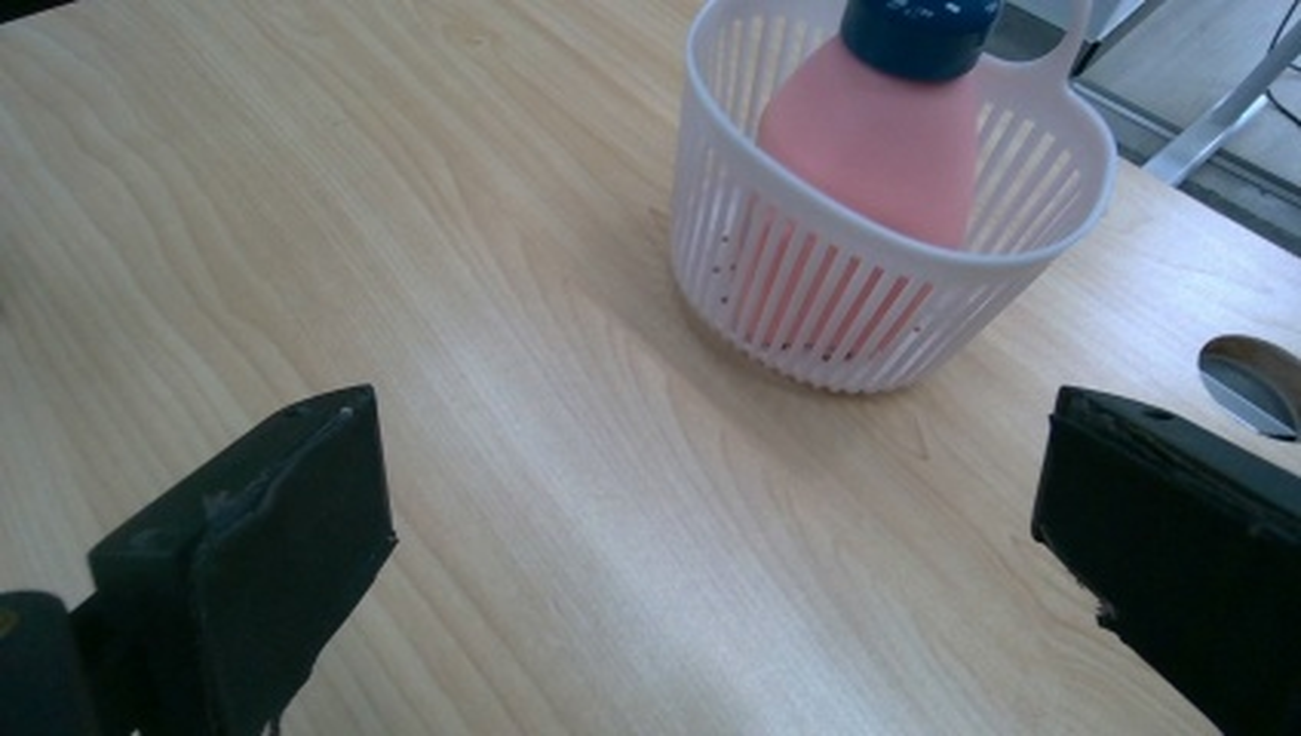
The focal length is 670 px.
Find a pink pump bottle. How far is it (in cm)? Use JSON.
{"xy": [869, 115], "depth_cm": 18.0}
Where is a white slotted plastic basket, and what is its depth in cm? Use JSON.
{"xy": [848, 302], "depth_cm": 20.2}
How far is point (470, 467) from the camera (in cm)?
23.2
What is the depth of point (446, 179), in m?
0.306
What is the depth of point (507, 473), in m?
0.232
